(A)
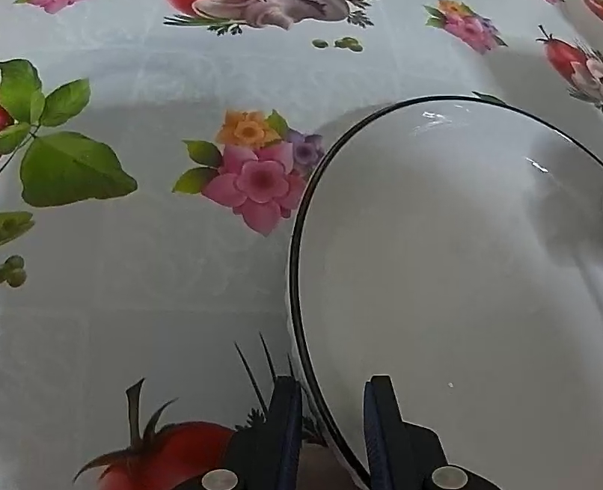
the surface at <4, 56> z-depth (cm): 18
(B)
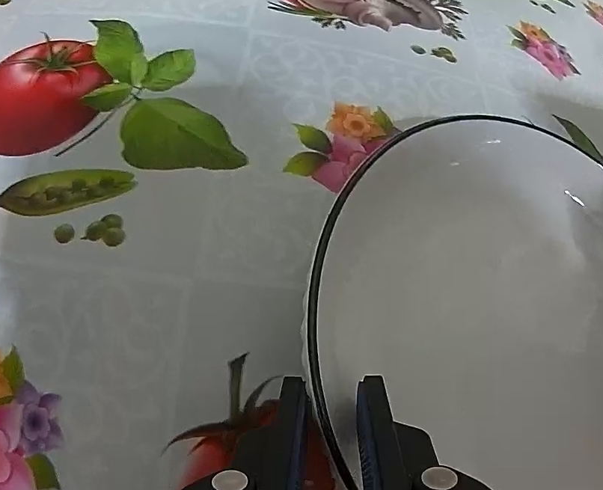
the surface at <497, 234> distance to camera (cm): 17
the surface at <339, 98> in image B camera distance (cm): 19
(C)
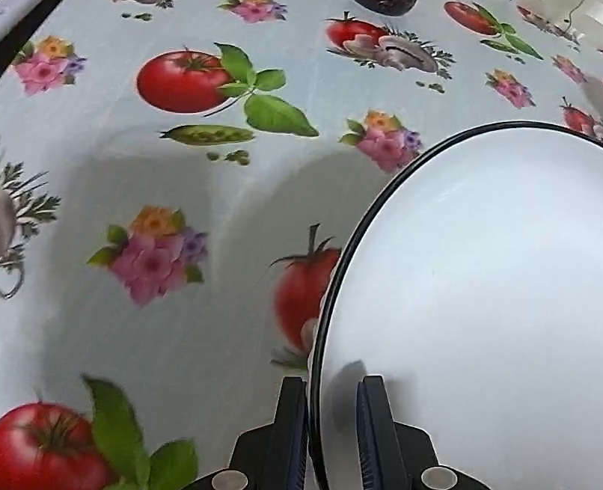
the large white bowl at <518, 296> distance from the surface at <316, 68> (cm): 25
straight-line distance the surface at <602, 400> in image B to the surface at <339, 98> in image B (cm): 17
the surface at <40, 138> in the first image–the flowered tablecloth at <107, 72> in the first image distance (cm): 4
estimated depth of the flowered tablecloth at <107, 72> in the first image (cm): 19
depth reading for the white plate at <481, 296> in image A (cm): 16
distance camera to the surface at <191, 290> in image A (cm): 15
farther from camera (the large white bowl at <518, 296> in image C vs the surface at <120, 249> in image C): surface at <120, 249> in image C
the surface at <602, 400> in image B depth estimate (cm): 15
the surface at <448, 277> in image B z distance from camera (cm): 16
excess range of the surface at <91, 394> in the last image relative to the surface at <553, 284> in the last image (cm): 3
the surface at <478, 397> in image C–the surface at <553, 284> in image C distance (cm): 5
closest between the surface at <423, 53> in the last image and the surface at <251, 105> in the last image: surface at <251, 105> in the last image
